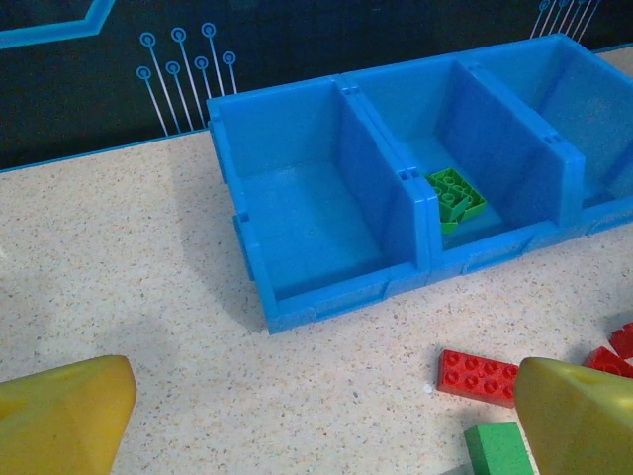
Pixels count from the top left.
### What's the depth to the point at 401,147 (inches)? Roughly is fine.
14 in.

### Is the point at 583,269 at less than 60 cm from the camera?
Yes.

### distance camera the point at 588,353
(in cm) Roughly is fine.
35 cm.

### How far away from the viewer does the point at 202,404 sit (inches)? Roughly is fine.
13 in.

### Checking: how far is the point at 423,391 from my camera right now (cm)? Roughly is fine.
33 cm.

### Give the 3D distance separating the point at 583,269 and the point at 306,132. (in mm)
342 mm.

